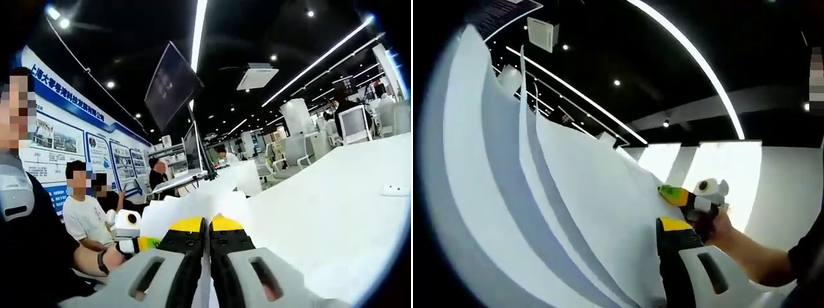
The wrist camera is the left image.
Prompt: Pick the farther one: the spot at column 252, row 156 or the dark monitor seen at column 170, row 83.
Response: spot at column 252, row 156

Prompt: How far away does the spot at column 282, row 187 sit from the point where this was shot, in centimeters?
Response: 46.2

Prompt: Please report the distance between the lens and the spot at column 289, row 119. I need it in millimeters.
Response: 4940

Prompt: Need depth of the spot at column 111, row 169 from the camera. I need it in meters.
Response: 2.055

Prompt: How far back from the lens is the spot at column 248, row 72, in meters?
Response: 2.454

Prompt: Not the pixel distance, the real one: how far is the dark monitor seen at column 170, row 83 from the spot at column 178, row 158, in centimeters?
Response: 427.7

